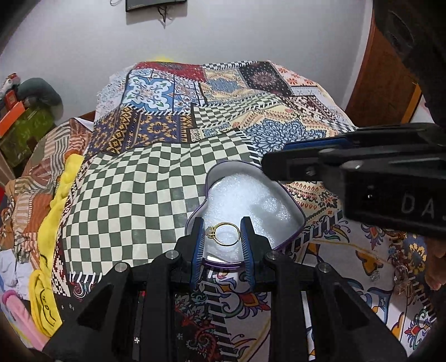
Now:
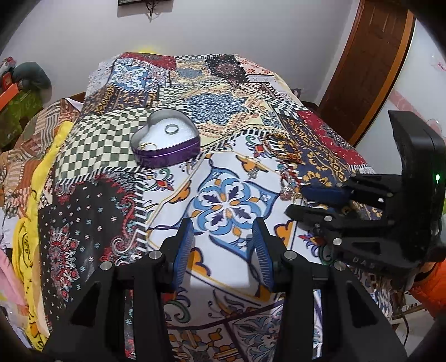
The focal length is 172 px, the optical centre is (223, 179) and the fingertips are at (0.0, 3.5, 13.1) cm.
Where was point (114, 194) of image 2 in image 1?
[177, 328]
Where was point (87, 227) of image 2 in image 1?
out of view
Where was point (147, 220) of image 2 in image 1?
[241, 358]
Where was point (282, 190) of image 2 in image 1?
[394, 284]
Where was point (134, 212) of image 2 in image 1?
[218, 350]
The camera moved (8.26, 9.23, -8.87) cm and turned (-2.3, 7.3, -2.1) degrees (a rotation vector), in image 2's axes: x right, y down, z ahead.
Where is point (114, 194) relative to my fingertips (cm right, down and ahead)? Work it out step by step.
Same point in image 1: (177, 328)
Lens distortion: too large to triangulate
Estimated depth ≈ 17.9 cm
Right of the camera ≈ -13.4 cm
Down from the camera ≈ 1.9 cm
Offset = (right, down, depth) - fingertips = (-13.4, 1.9, 17.9) - (0.0, 3.5, 13.1) = (-13.4, -1.6, 4.8) cm
Between the fingers? no
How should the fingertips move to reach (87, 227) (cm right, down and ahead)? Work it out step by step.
Same point in image 1: out of view, so can't triangulate
Estimated depth ≈ 14.8 cm
Right of the camera ≈ -16.0 cm
Down from the camera ≈ 5.7 cm
Offset = (right, down, depth) - fingertips = (-16.0, 5.7, 14.8) - (0.0, 3.5, 13.1) = (-16.0, 2.2, 1.7) cm
Between the fingers? no
